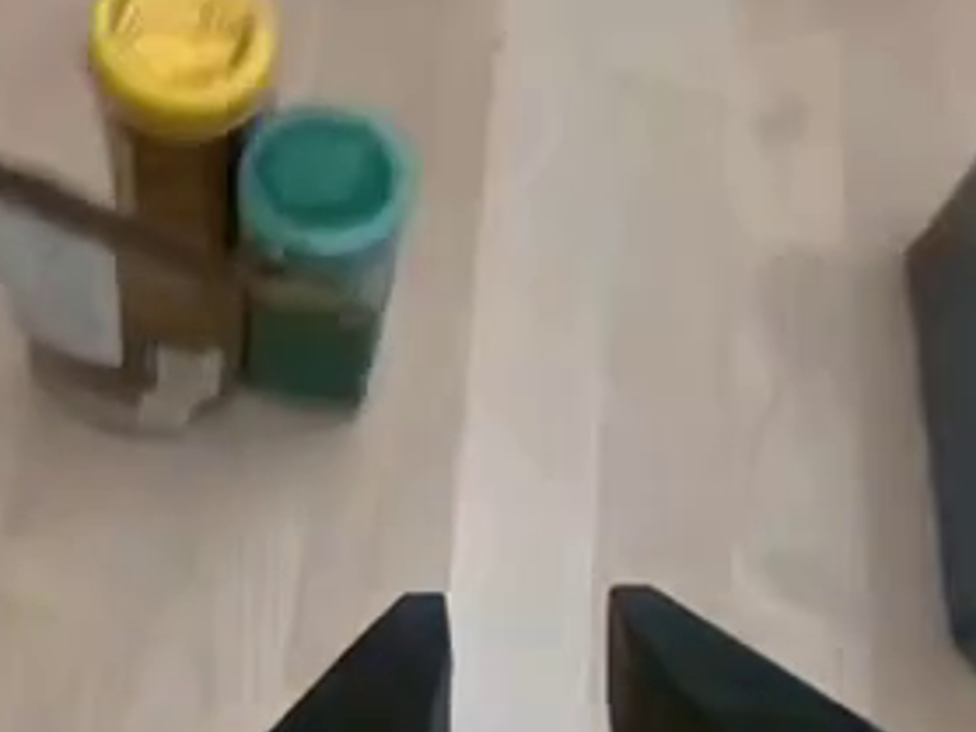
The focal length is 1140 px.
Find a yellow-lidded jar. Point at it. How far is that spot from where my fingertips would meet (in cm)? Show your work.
Where the fingertips would meet: pixel (510, 637), depth ≈ 10.9 cm
Yellow-lidded jar: pixel (180, 12), depth ≈ 29.4 cm
Forward = object depth − fingertip depth = 29.4 − 10.9 = 18.5 cm
Right of the fingertips ≈ -6.8 cm
Down from the fingertips ≈ -13.1 cm
Total distance = √(forward² + right² + down²) = √(18.5² + (-6.8)² + (-13.1)²) = 23.7 cm
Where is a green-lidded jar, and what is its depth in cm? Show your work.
Location: (330, 173)
Edge pixels: (244, 239), (395, 269)
Span in the image = √((395 − 244)² + (269 − 239)²) = 154 px
Actual span ≈ 4.0 cm
Distance = focal length × actual span ÷ span in the image = 1140 × 4.0 ÷ 154 = 29.6 cm
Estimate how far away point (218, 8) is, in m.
0.296
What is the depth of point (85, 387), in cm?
34.5
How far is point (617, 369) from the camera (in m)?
0.396
